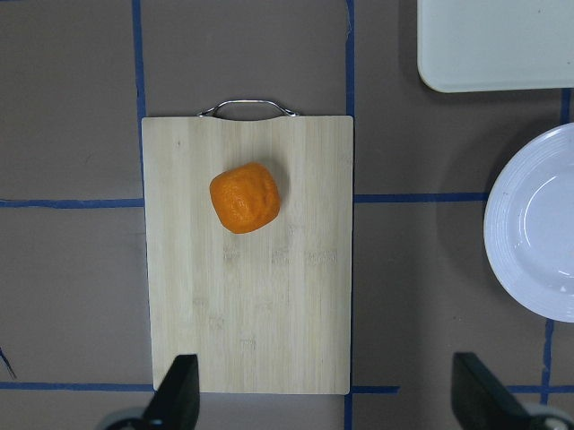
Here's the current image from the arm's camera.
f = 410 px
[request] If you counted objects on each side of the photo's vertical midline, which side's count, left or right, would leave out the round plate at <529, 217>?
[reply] left
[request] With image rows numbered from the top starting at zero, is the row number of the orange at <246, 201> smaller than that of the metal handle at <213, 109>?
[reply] no
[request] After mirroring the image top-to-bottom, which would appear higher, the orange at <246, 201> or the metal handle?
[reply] the orange
